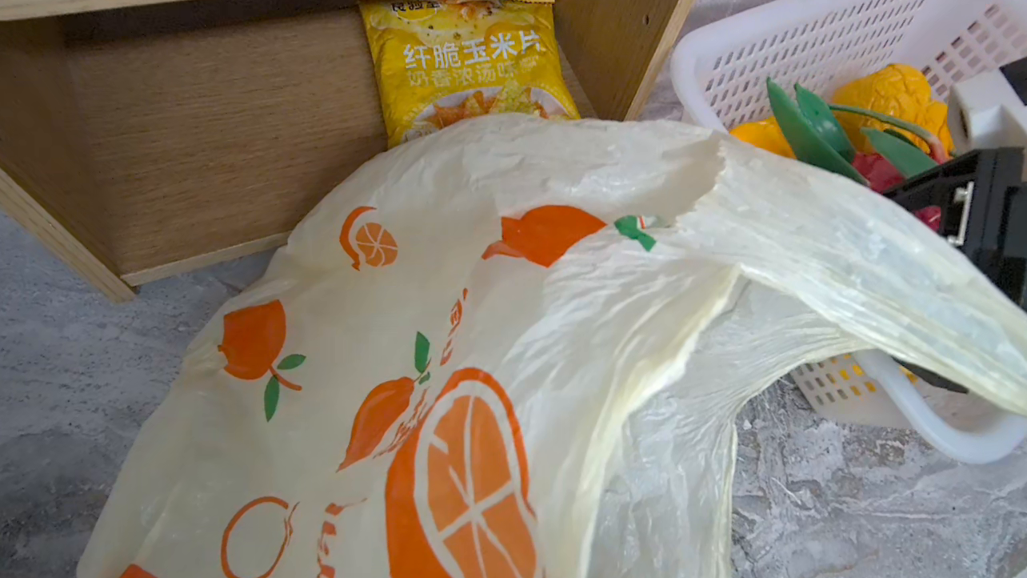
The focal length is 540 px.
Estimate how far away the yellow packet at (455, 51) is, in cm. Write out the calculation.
Actual size ≈ 11.9 cm
Edges: (374, 65), (554, 36)
Size in the image = √((554 - 374)² + (65 - 36)²) = 182 px
Depth = focal length × actual size / size in the image = 540 × 11.9 / 182 = 35.3 cm
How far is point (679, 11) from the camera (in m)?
0.29
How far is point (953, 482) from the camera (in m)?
0.37
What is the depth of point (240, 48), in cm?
33.8
